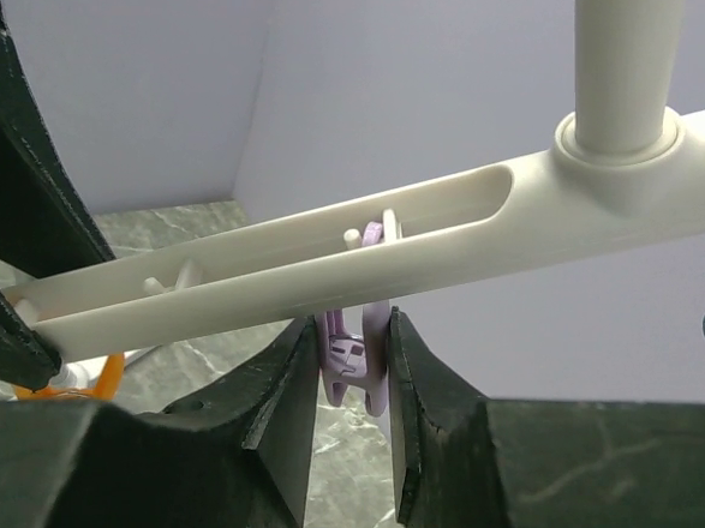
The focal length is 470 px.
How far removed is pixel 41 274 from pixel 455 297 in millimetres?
390

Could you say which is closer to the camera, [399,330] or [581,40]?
[581,40]

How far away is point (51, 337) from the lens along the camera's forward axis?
12.2 centimetres

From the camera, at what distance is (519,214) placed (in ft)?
0.304

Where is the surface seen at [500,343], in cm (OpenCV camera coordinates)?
(13.9, 7.5, 44.0)

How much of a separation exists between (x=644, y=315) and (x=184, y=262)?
0.336 m

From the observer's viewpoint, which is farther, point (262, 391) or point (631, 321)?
point (631, 321)

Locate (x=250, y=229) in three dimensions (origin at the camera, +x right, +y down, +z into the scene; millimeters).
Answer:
(-26, -9, 122)

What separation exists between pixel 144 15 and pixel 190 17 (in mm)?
54

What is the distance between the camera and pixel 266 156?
2.396ft

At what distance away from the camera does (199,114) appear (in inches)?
27.47

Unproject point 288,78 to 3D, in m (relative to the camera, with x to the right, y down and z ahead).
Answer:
(-0.087, -0.254, 0.648)

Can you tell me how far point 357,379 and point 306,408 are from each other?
0.026m

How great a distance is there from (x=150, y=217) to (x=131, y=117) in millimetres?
152

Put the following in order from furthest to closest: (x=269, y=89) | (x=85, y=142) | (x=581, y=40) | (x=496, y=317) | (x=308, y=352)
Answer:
(x=269, y=89), (x=85, y=142), (x=496, y=317), (x=308, y=352), (x=581, y=40)

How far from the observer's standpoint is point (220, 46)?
2.106 feet

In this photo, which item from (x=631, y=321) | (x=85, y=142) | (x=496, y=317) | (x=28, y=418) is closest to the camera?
(x=28, y=418)

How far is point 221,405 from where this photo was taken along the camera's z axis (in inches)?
3.01

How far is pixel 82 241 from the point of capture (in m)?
0.134

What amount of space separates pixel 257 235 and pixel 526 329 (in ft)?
1.154

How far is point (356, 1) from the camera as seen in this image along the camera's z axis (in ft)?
1.715

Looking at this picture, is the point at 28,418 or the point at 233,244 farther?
the point at 233,244

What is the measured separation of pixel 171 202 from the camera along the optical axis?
777 mm
